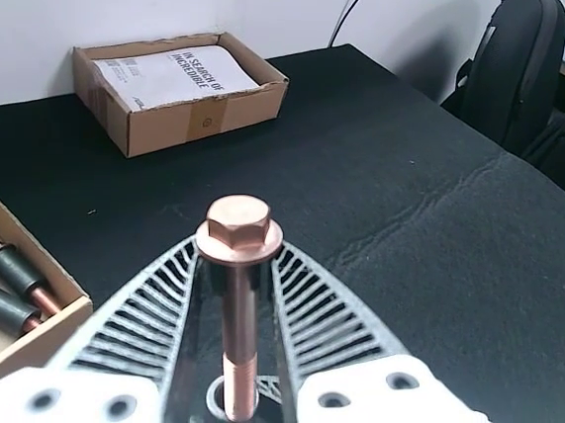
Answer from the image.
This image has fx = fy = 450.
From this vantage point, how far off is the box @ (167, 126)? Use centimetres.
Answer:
41.8 centimeters or so.
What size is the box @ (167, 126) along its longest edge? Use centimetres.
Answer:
Best guess, 20.9 centimeters.
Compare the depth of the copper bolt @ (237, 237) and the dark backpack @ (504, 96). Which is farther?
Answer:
The more distant is the dark backpack.
